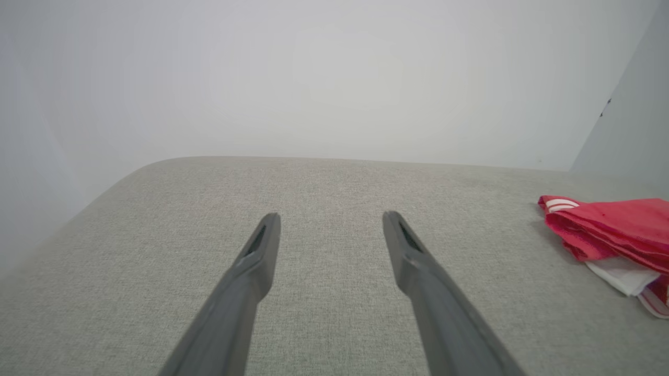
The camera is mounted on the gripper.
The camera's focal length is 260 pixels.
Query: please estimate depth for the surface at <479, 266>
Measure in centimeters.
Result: 25.3 centimeters
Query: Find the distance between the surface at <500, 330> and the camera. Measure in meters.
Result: 0.201 meters
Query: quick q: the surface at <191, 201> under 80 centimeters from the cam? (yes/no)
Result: Yes
